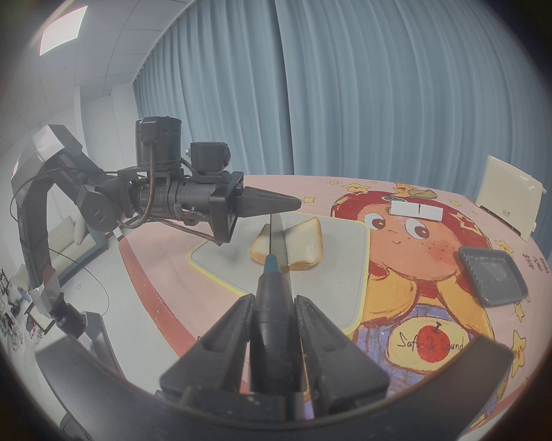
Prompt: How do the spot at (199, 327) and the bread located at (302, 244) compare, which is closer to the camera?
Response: spot at (199, 327)

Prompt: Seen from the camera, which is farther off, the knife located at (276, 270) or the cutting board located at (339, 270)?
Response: cutting board

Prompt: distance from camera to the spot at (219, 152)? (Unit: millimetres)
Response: 141

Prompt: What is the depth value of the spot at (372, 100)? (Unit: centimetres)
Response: 63.0

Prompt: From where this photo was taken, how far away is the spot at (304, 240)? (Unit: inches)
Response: 7.7

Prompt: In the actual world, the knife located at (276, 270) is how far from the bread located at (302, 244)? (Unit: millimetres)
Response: 102

